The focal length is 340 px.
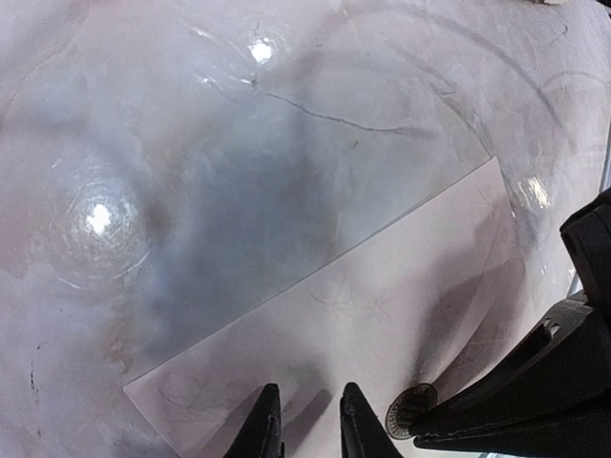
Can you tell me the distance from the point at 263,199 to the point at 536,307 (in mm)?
153

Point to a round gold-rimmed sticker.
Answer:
(412, 418)

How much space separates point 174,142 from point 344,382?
9.2 centimetres

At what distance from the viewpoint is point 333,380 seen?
104 millimetres

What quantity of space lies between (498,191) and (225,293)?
0.12 metres

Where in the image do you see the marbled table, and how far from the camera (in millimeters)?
[238, 143], 92 millimeters

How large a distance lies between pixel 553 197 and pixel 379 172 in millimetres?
122

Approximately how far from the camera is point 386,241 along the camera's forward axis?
0.361ft

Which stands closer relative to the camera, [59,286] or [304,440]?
[59,286]

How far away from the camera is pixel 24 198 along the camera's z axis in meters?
0.07

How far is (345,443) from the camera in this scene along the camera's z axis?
0.285 ft

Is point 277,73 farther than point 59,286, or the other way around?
point 277,73

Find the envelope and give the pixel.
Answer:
(372, 315)

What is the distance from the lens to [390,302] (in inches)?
4.37

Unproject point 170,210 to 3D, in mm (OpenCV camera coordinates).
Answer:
(-36, -5, 85)

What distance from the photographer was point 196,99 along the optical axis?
0.09 m

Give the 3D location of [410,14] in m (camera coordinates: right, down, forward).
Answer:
(0.043, -0.088, 0.115)

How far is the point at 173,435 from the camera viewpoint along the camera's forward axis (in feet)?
0.28

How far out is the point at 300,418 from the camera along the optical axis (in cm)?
10.0
